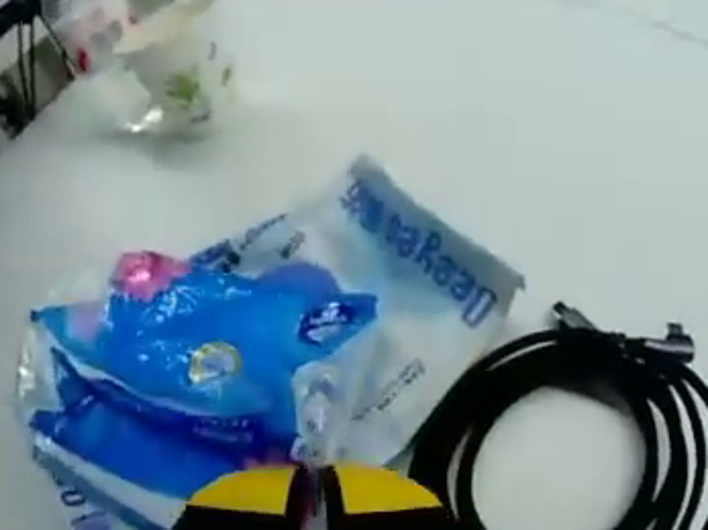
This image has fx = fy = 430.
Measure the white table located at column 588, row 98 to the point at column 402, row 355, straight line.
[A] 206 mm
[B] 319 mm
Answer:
A
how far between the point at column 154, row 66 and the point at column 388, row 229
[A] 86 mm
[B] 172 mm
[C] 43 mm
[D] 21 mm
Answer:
B
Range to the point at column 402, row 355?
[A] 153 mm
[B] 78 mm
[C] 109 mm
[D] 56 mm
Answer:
A
